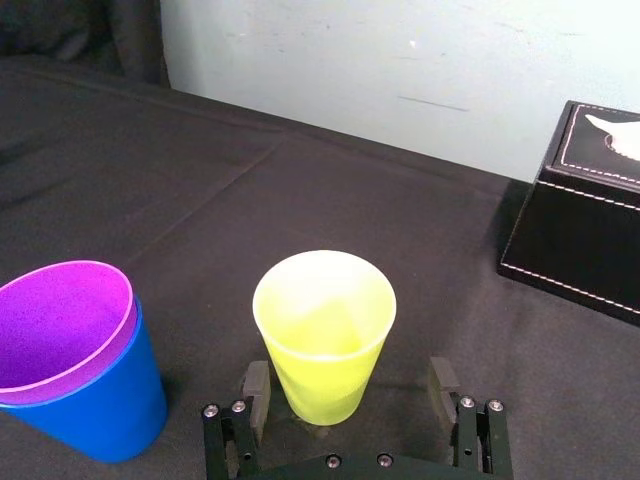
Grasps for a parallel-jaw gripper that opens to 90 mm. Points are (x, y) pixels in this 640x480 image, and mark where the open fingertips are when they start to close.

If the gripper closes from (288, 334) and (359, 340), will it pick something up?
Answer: No

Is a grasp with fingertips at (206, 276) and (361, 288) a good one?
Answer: No

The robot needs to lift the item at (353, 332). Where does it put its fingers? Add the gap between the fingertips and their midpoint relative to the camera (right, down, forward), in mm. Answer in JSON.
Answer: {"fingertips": [[239, 335], [407, 338]], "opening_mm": 84, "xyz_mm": [0, 45, 195]}

